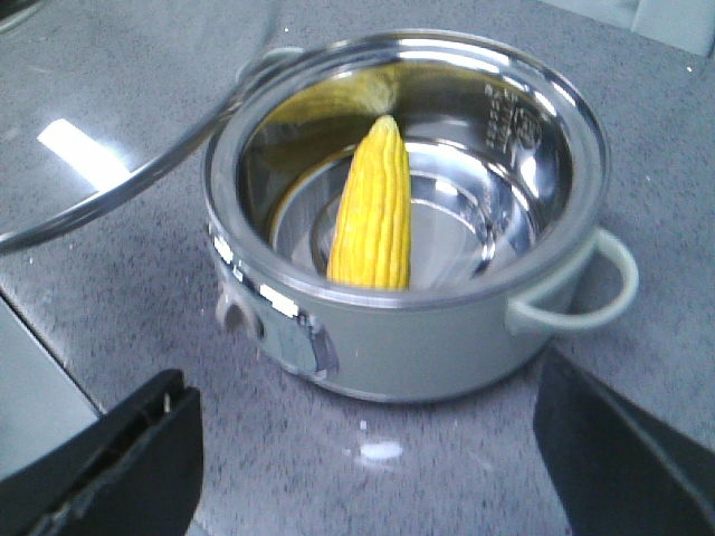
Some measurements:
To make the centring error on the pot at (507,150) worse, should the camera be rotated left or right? left
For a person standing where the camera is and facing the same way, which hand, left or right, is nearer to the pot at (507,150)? right
